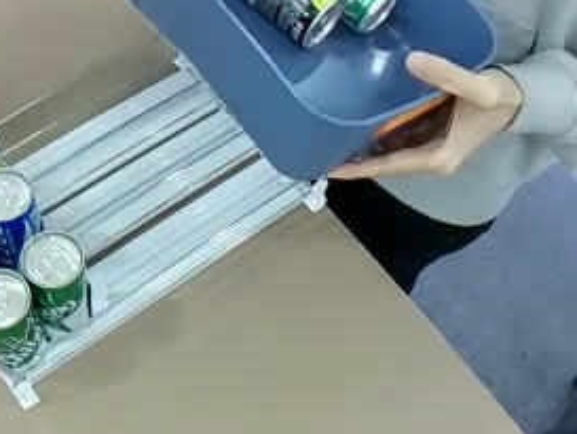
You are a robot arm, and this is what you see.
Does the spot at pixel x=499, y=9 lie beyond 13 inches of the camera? yes
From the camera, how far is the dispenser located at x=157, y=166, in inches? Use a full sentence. From the lens, the dispenser located at x=157, y=166 is about 31.4 inches away.
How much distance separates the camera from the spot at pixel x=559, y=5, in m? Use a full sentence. Relative to the camera, the spot at pixel x=559, y=5 sits at a depth of 0.589 metres.
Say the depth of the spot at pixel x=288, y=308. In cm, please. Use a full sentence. The camera sees the spot at pixel x=288, y=308 at a depth of 75.6 centimetres.
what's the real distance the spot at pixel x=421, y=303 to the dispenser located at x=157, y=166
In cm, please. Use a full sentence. Measured in 3D, the distance from the spot at pixel x=421, y=303 to the dispenser located at x=157, y=166 is 114.3 centimetres.
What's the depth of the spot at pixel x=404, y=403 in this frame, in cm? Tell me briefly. The spot at pixel x=404, y=403 sits 73.3 centimetres from the camera.
